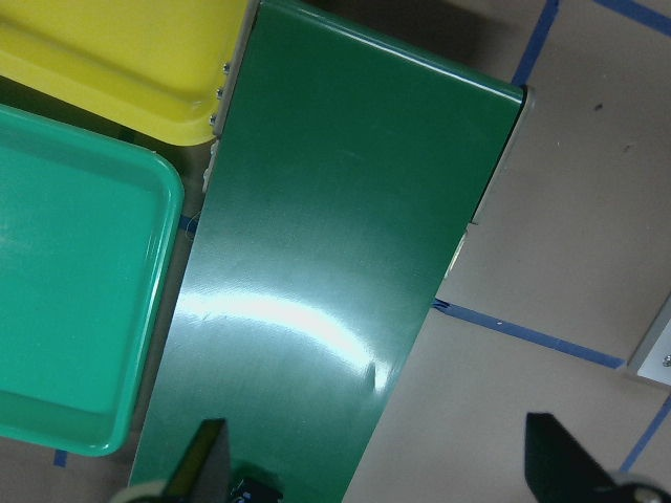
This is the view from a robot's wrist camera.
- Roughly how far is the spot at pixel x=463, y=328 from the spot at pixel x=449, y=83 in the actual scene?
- 20cm
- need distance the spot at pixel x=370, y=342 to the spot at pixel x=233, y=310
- 9cm
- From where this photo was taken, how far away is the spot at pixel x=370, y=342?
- 31cm
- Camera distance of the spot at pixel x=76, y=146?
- 31cm
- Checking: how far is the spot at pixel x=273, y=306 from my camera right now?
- 30cm
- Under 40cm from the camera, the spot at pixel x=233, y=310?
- yes
